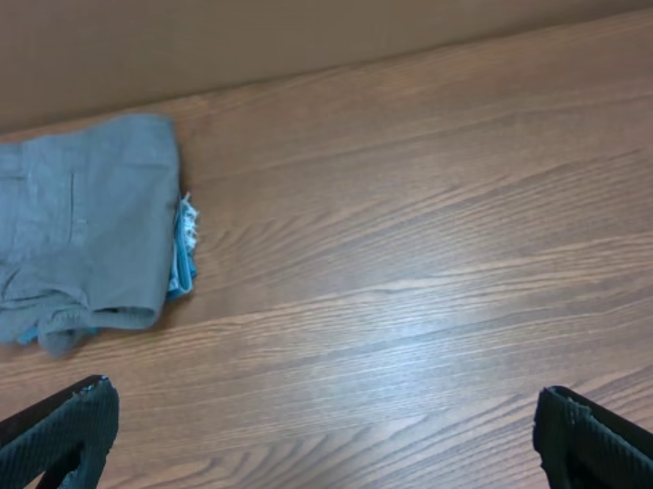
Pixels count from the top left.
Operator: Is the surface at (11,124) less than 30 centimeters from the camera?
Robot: No
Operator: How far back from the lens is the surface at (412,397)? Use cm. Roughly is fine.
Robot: 52
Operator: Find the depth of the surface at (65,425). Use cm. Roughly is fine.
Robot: 8
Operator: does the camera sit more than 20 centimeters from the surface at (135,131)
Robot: Yes
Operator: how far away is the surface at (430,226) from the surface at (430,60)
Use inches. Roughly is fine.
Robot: 12
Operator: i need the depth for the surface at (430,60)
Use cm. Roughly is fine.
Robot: 71
